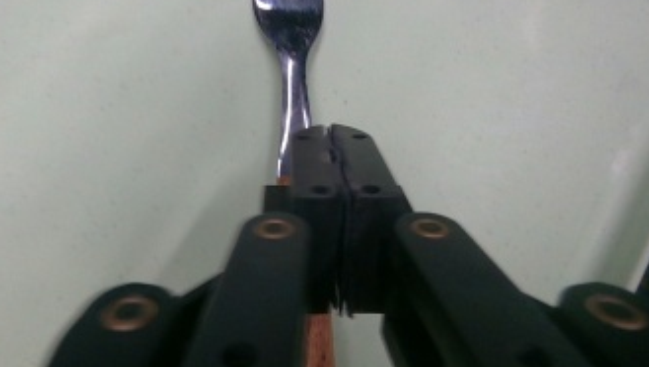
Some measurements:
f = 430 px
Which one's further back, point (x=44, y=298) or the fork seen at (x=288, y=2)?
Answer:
the fork seen at (x=288, y=2)
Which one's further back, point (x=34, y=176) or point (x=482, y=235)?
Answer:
point (x=482, y=235)
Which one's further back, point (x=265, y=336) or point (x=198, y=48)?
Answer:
point (x=198, y=48)
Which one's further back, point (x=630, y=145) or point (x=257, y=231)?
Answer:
point (x=630, y=145)
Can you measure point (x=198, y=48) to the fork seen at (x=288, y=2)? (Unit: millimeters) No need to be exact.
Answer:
around 34 millimetres
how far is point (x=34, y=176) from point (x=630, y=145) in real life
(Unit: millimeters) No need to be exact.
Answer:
around 196 millimetres
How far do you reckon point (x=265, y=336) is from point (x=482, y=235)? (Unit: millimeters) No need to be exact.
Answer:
around 106 millimetres
